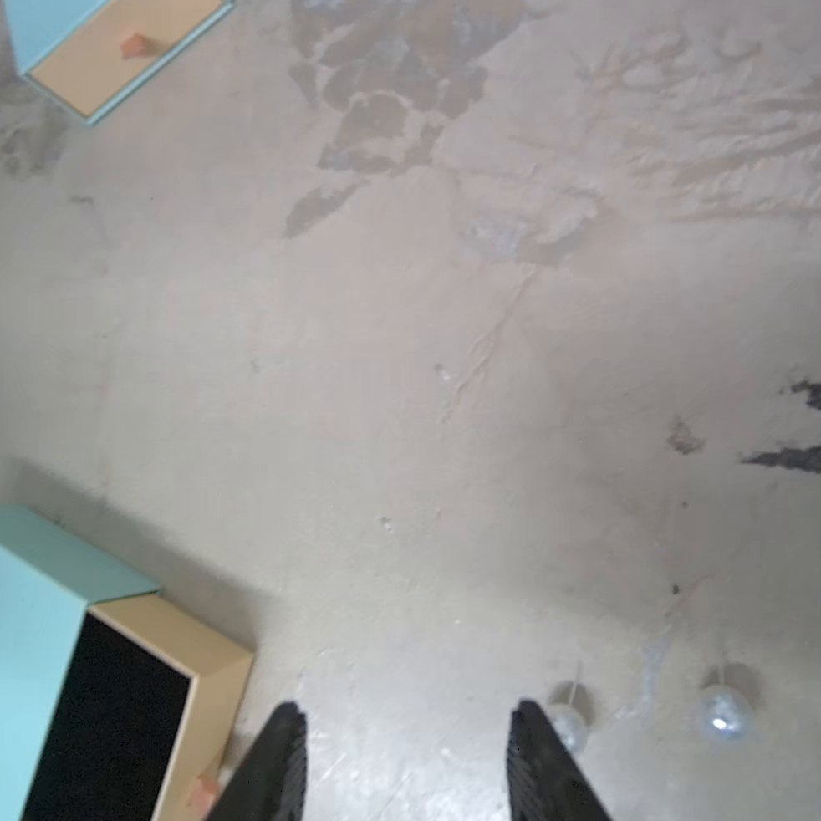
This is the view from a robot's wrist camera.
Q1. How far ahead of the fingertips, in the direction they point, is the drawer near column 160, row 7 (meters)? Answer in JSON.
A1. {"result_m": 0.233}

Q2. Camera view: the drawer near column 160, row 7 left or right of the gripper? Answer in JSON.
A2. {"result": "left"}

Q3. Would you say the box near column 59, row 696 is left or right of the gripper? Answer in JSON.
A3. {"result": "left"}

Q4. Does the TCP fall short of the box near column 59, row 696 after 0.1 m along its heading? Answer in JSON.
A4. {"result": false}

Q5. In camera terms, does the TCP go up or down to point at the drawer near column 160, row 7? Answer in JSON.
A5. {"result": "up"}

